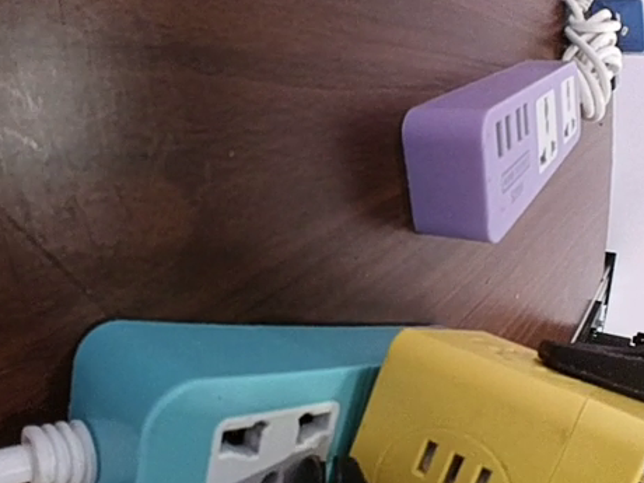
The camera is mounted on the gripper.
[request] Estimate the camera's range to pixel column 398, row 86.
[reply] around 0.155 m
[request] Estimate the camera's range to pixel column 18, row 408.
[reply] around 0.077 m
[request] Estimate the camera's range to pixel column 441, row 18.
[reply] around 0.173 m
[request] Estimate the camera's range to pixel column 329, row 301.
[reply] around 0.144 m
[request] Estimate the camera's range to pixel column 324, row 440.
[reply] around 0.096 m
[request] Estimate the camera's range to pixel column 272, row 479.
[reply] around 0.087 m
